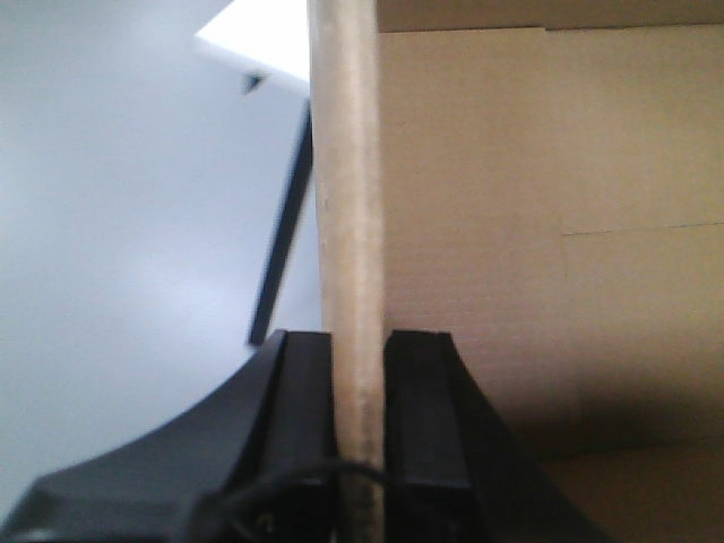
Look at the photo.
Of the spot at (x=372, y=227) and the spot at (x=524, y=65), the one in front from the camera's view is the spot at (x=372, y=227).
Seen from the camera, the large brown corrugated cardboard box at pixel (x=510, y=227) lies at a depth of 32.4 centimeters.
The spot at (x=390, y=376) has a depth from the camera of 10.0 centimeters.
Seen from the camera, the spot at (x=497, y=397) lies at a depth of 30.7 centimeters.
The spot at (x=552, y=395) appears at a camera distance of 31.4 centimeters.
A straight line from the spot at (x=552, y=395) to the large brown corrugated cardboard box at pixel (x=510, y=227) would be 9.6 centimeters long.
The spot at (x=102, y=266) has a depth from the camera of 129.5 centimeters.
